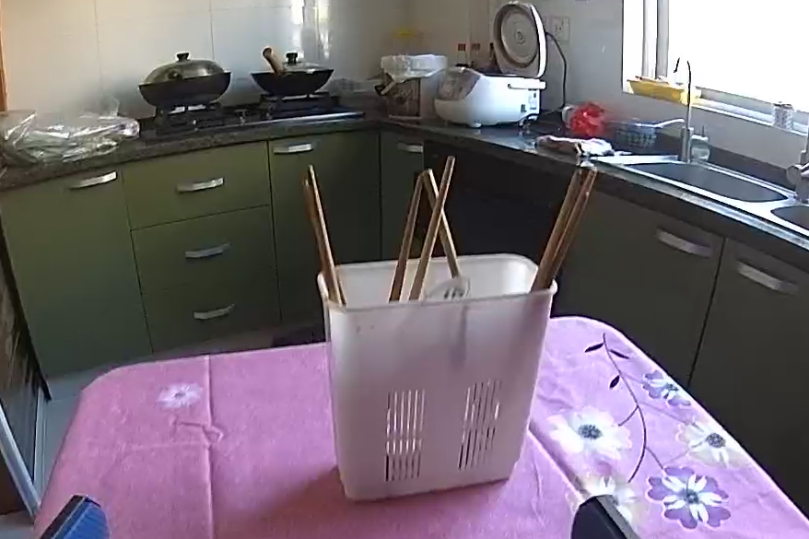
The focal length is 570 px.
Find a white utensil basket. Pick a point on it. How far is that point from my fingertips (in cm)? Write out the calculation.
Where the fingertips would meet: pixel (337, 494), depth ≈ 13.1 cm
White utensil basket: pixel (433, 380), depth ≈ 35.1 cm
Ahead = object depth - fingertip depth = 35.1 - 13.1 = 22.0 cm
Right of the fingertips ≈ 6.0 cm
Down from the fingertips ≈ -1.3 cm
Straight-line distance = √(ahead² + right² + down²) = √(22.0² + 6.0² + (-1.3)²) = 22.8 cm
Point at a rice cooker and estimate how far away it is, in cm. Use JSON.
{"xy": [469, 98], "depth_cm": 150.8}
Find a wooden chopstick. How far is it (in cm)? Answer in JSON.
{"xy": [397, 286], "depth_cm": 37.1}
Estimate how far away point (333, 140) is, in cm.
179.5
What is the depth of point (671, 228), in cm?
91.3
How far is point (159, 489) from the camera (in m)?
0.416
